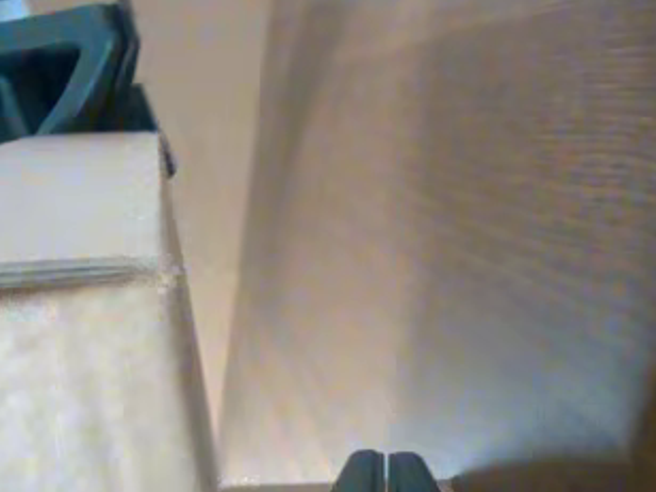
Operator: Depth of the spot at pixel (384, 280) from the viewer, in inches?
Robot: 15.6
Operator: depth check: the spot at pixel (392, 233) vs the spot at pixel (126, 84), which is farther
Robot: spot at pixel (392, 233)
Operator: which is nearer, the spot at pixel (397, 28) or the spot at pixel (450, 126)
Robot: spot at pixel (450, 126)
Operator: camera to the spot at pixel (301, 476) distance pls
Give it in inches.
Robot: 21.1
